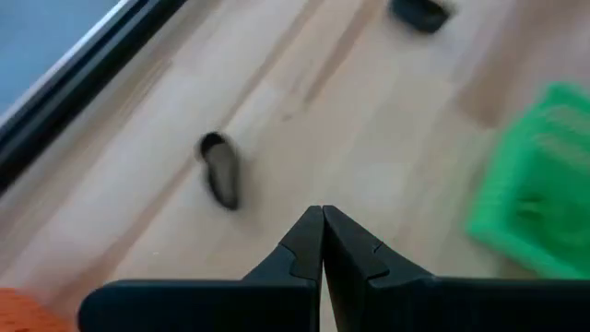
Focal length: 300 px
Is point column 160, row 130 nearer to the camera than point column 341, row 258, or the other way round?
Point column 341, row 258.
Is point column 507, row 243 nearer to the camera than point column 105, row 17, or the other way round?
Point column 507, row 243.
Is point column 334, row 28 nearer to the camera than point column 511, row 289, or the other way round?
Point column 511, row 289.
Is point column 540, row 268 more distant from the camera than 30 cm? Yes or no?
no
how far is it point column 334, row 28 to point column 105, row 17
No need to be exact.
Approximately 18 cm.
